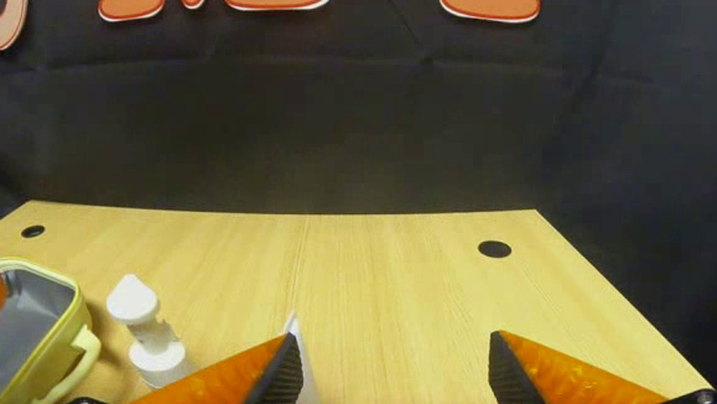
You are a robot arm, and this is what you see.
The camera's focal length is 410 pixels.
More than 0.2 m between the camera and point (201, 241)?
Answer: yes
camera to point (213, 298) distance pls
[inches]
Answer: approx. 18.8 in
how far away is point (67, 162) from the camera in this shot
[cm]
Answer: approx. 60.4 cm
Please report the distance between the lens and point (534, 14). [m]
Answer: approx. 0.491 m
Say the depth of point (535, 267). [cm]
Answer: approx. 52.9 cm
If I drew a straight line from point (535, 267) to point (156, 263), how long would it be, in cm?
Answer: approx. 55.5 cm
